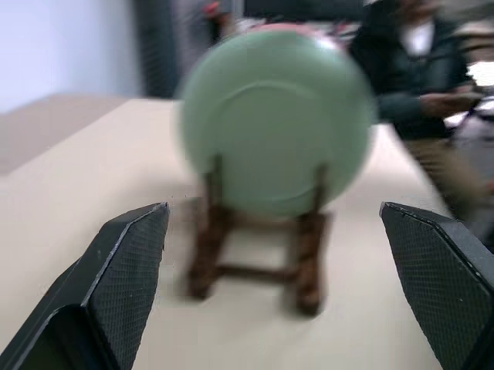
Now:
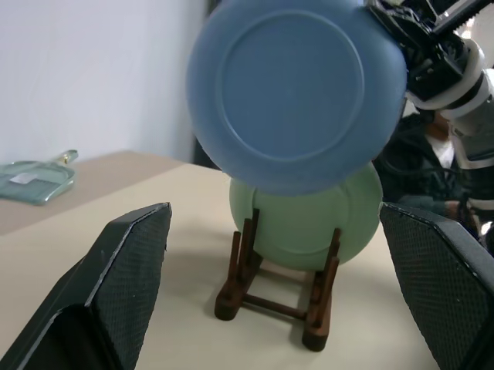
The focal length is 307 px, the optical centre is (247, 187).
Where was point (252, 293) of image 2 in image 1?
[228, 258]
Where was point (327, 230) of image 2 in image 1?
[308, 168]
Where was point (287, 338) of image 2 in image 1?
[278, 307]
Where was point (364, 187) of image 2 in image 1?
[351, 109]
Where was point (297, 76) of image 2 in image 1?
out of view
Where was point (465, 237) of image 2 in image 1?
on the gripper
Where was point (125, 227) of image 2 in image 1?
on the gripper
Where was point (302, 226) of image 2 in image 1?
[277, 168]
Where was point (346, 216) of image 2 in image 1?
[330, 149]
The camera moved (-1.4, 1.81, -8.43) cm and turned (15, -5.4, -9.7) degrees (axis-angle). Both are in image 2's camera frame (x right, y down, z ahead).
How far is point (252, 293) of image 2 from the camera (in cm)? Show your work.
Same point in image 1: (228, 258)
Lens distortion: small
With the camera's turn undone = (228, 258) rotated by (-15, 5.4, 9.7) degrees = (236, 347)
Shift in y = 347 − 293 = 54 px
Pixels from centre = 347 − 187 = 160 px
Depth = (focal length × move down − pixels from centre × move ahead) ÷ shift = (307 × 1.81 − 160 × (-8.43)) ÷ 54 = (555.67 − (-1348.8)) ÷ 54 = 1904.47 ÷ 54 = 35.3 cm
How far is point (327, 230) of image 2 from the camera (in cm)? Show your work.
Same point in image 1: (308, 168)
Lens distortion: small
With the camera's turn undone = (308, 168) rotated by (-15, 5.4, 9.7) degrees = (336, 263)
Shift in y = 263 − 230 = 33 px
Pixels from centre = 263 − 187 = 76 px
Depth = (focal length × move down − pixels from centre × move ahead) ÷ shift = (307 × 1.81 − 76 × (-8.43)) ÷ 33 = (555.67 − (-640.68)) ÷ 33 = 1196.35 ÷ 33 = 36.3 cm
